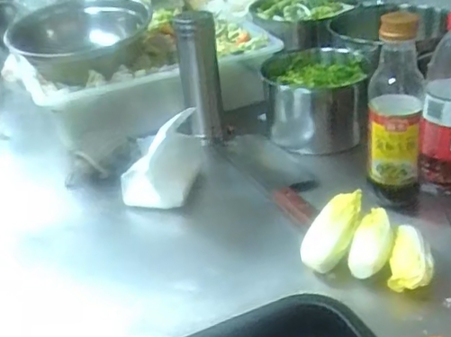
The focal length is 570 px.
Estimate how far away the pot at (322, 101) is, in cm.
94.4
